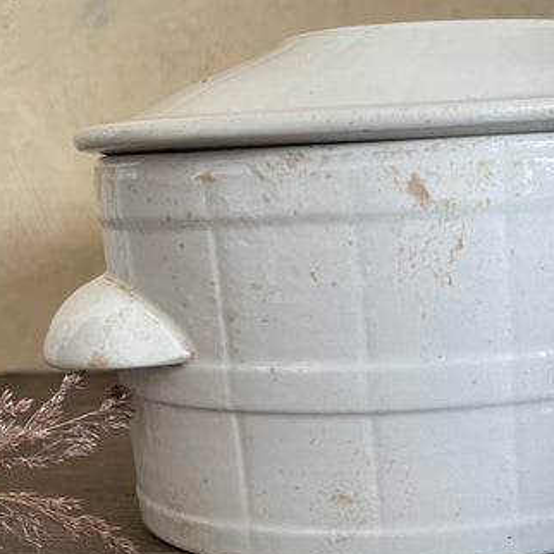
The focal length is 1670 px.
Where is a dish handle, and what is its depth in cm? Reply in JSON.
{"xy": [112, 331], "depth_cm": 42.8}
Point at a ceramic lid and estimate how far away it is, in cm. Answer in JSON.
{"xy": [451, 88], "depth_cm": 40.9}
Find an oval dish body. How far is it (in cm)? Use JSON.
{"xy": [460, 296], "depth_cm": 41.3}
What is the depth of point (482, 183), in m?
0.41
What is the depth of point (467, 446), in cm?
42.2
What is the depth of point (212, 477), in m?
0.44
